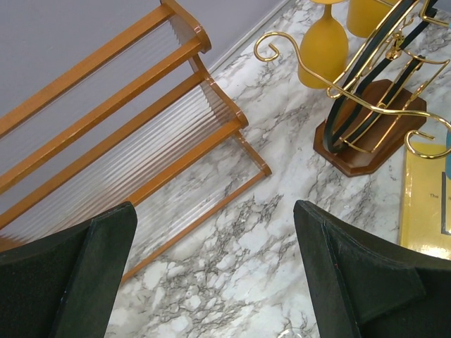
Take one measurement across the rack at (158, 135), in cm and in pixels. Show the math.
Real span ≈ 33.0 cm
Edges: (57, 79), (176, 241)
Span in pixels = √((176 − 57)² + (241 − 79)²) = 201 px
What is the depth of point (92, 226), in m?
0.104
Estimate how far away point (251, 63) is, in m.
0.677
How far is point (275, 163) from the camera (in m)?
0.564
